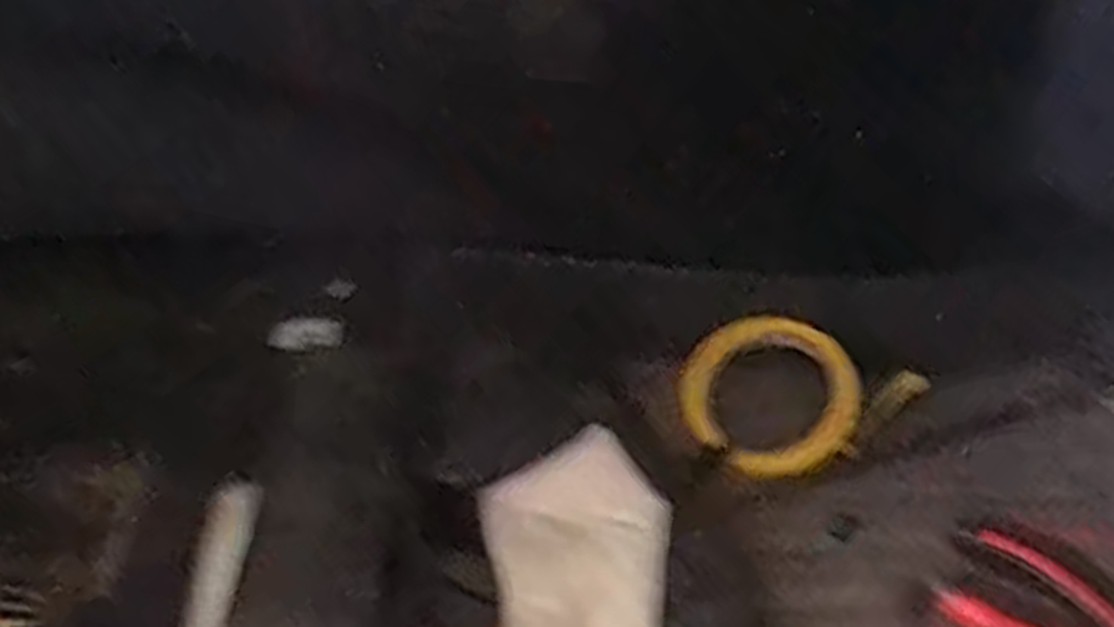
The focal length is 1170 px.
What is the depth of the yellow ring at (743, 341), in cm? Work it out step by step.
Edge pixels: (676, 395), (862, 395)
Physical size: about 11.0 cm
Apparent size = 862 - 676 = 186 px
Depth = focal length * physical size / apparent size = 1170 * 11.0 / 186 = 69.2 cm
